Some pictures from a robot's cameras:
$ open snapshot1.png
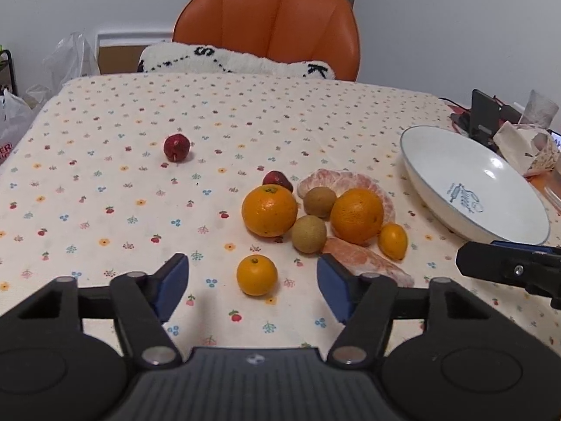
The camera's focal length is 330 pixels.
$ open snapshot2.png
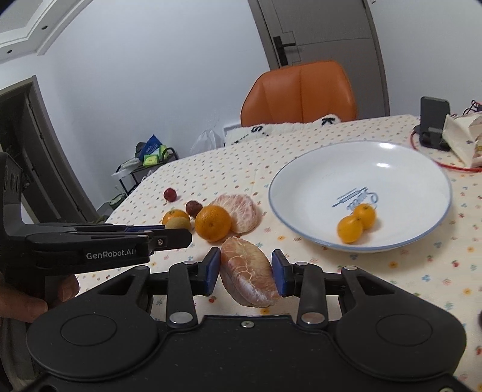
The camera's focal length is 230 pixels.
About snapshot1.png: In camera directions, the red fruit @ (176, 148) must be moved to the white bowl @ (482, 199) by 34.1 centimeters right, 5.1 centimeters down and 3.3 centimeters forward.
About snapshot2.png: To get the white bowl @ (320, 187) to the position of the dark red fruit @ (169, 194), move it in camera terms 23.6 centimeters left, 0.7 centimeters down and 10.5 centimeters forward.
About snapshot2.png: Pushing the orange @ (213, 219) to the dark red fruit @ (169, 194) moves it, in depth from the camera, farther
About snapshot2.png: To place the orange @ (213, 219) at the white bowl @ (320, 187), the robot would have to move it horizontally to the right in the image.
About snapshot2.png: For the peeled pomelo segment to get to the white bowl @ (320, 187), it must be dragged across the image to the right.
